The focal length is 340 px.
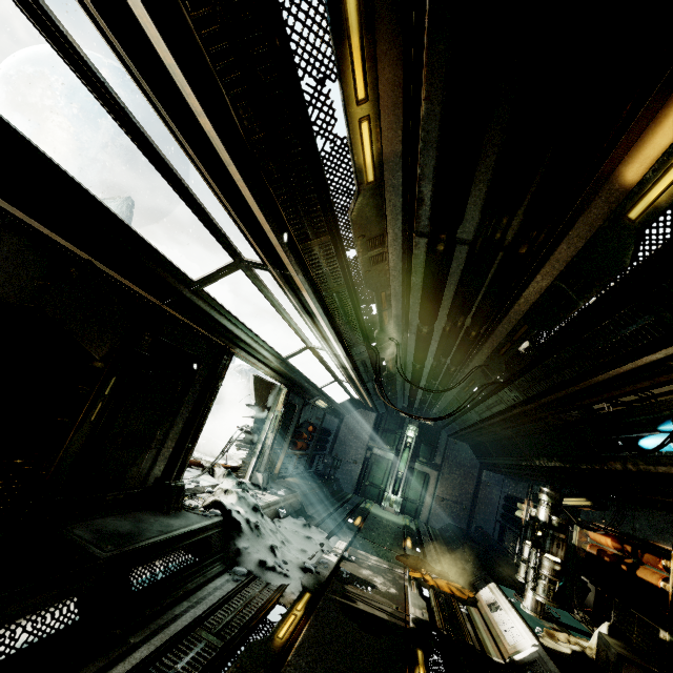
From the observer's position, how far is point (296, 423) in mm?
10766

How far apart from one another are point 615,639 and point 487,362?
182 inches

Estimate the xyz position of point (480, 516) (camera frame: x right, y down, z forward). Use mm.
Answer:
(6458, 8114, 15141)

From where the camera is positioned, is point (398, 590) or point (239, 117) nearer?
point (239, 117)

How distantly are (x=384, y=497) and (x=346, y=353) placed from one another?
10950 mm

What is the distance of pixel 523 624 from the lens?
6008 millimetres

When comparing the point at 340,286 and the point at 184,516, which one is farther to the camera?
the point at 184,516

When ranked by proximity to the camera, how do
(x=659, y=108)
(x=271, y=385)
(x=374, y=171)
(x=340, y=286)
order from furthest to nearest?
(x=271, y=385)
(x=340, y=286)
(x=374, y=171)
(x=659, y=108)

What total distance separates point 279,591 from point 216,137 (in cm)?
577

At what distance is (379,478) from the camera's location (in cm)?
1642

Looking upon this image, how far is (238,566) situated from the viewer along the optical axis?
17.2ft

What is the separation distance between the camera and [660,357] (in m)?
3.12

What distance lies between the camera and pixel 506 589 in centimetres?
777

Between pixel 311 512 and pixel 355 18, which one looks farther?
pixel 311 512

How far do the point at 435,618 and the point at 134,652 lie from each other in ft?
17.0

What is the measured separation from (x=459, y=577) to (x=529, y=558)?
105 inches

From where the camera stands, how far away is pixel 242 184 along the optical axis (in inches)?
111

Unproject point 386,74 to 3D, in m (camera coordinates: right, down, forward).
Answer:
(0.33, -1.75, 2.24)

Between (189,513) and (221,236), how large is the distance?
14.7 feet

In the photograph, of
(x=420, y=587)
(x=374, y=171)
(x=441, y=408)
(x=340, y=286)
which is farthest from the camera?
(x=441, y=408)

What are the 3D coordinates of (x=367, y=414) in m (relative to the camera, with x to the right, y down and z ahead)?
(1.61, 4.07, 17.50)

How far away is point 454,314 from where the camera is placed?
5277mm

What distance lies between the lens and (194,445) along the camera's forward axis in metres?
5.70
